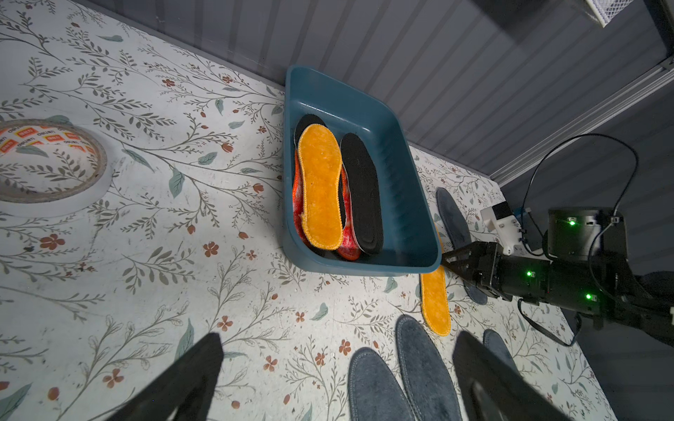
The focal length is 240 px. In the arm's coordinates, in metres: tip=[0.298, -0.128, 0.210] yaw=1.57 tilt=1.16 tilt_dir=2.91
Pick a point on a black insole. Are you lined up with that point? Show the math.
Black insole: at (360, 193)
Going straight down, the gripper lands at: (246, 374)
Error right in the image ≈ 0.128 m
Error up in the image ≈ 0.240 m
Image right, in the arm's axes = (cos(yaw), sin(yaw)) = (cos(1.57), sin(1.57)) = (0.001, 1.000)
Image up, in the arm's axes = (-sin(yaw), cos(yaw)) = (-1.000, 0.001)
Move = error right × image right + error up × image up = 0.128 × (0.001, 1.000) + 0.240 × (-1.000, 0.001) = (-0.240, 0.128) m
Target = tip + move = (0.298, -0.128) + (-0.240, 0.128) = (0.058, 0.000) m
Distance to move = √((-0.240)² + 0.128²) = 0.272 m
Lined up (within 0.02 m)? 0.272 ≥ 0.02, so no
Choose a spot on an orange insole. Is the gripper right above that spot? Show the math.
Orange insole: at (320, 186)
Going straight down, the gripper lands at: (246, 374)
Error right in the image ≈ 0.050 m
Error up in the image ≈ 0.215 m
Image right, in the arm's axes = (cos(yaw), sin(yaw)) = (cos(1.57), sin(1.57)) = (0.001, 1.000)
Image up, in the arm's axes = (-sin(yaw), cos(yaw)) = (-1.000, 0.001)
Move = error right × image right + error up × image up = 0.050 × (0.001, 1.000) + 0.215 × (-1.000, 0.001) = (-0.215, 0.050) m
Target = tip + move = (0.298, -0.128) + (-0.215, 0.050) = (0.083, -0.078) m
Distance to move = √((-0.215)² + 0.050²) = 0.221 m
Lined up (within 0.02 m)? 0.221 ≥ 0.02, so no
